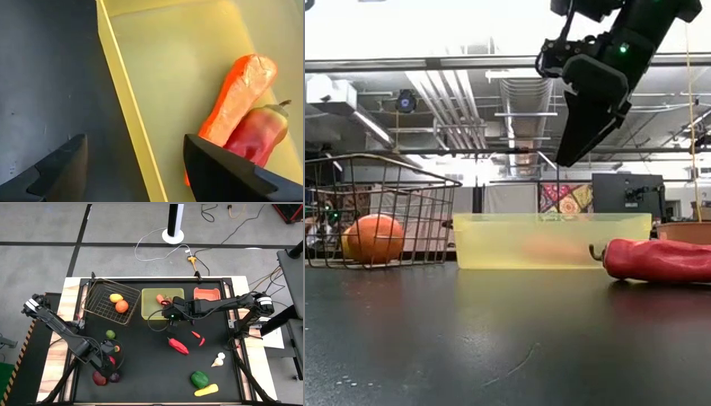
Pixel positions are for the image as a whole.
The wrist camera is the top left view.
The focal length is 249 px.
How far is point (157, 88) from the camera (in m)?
0.247
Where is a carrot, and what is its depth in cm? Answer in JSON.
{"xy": [234, 95], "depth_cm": 22.8}
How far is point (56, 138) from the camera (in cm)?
22.1
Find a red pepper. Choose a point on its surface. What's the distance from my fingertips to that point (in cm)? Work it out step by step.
Where the fingertips would meet: pixel (142, 146), depth ≈ 10.9 cm
Red pepper: pixel (257, 134), depth ≈ 22.0 cm
Ahead = object depth − fingertip depth = 22.0 − 10.9 = 11.1 cm
Right of the fingertips ≈ 11.3 cm
Down from the fingertips ≈ 0.9 cm
Straight-line distance = √(ahead² + right² + down²) = √(11.1² + 11.3² + 0.9²) = 15.9 cm
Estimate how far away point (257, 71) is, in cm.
23.2
